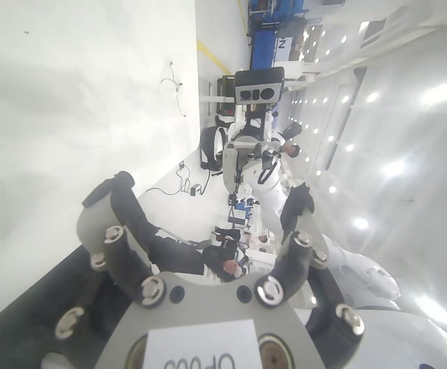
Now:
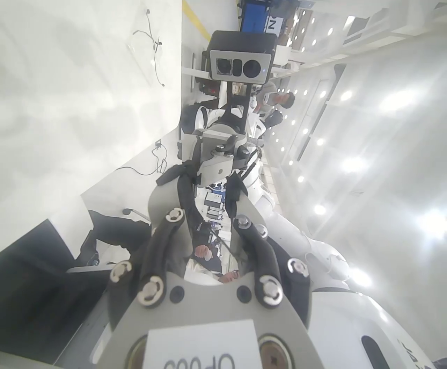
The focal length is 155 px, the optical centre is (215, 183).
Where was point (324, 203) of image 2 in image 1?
[365, 215]
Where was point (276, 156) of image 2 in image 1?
[301, 167]
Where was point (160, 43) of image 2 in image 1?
[181, 84]
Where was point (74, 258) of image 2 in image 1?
hidden
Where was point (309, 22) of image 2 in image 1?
[319, 35]
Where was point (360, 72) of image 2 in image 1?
[386, 72]
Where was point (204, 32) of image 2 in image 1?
[217, 62]
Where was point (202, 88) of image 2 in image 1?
[219, 111]
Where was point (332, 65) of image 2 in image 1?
[351, 69]
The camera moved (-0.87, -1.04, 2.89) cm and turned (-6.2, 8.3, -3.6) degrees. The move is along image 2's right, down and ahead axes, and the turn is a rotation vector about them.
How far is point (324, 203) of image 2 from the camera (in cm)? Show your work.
In image 1: (365, 215)
Lens distortion: small
Corrected for the turn = (365, 215) rotated by (6.2, -8.3, 3.6) degrees = (323, 203)
Shift in x = 323 − 324 = -1 px, too small to triangulate
Estimated depth ≈ 474.1 cm
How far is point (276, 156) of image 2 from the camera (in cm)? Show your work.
In image 1: (301, 167)
Lens distortion: small
Corrected for the turn = (301, 167) rotated by (6.2, -8.3, 3.6) degrees = (276, 156)
Shift in x = 276 − 276 = 0 px, too small to triangulate
Estimated depth ≈ 659.8 cm
